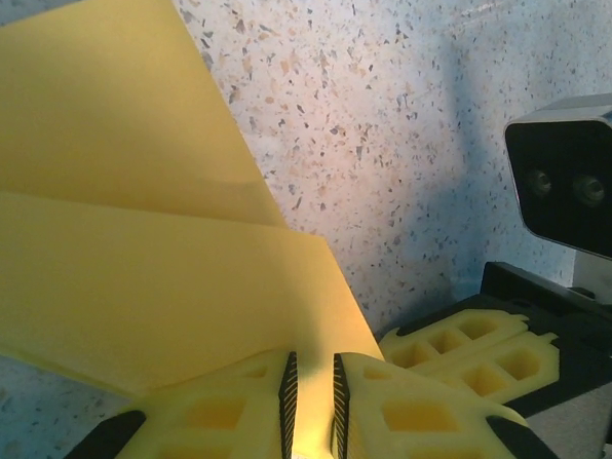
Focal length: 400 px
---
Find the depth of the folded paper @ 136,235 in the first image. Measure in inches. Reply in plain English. I'd estimate 3.0 in.
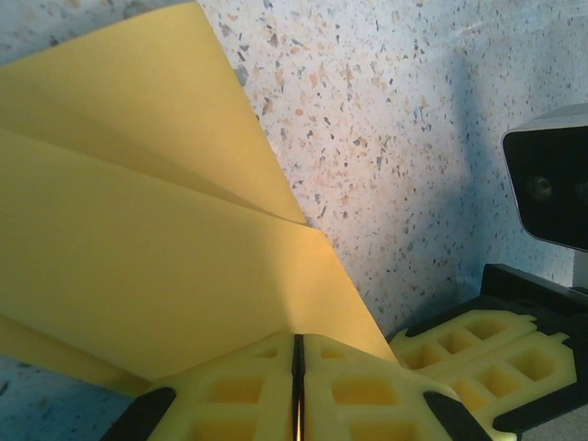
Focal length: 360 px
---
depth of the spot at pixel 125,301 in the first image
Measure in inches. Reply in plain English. Approximately 3.0 in.
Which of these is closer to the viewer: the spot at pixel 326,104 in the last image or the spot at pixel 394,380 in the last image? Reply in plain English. The spot at pixel 394,380 in the last image.
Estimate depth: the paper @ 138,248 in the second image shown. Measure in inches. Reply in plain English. The camera is 2.6 in from the paper @ 138,248 in the second image shown.
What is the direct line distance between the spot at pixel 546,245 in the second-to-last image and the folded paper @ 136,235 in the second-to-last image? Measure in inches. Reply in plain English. Straight line: 9.4 in.
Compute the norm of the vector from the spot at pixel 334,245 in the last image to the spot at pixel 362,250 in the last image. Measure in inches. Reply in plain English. approx 0.5 in
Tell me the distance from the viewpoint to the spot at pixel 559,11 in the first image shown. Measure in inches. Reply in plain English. Close to 8.9 in.
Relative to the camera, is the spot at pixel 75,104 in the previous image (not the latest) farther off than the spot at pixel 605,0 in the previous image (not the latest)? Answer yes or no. No
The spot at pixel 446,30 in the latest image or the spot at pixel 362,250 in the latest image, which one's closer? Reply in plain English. That would be the spot at pixel 362,250 in the latest image.
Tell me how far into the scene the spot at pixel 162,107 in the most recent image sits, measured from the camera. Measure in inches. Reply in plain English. Looks like 2.6 in.
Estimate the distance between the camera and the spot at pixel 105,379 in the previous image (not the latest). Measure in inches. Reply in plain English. Depth: 3.1 in.
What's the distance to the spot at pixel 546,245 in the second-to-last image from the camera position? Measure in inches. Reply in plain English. 9.3 in or so.
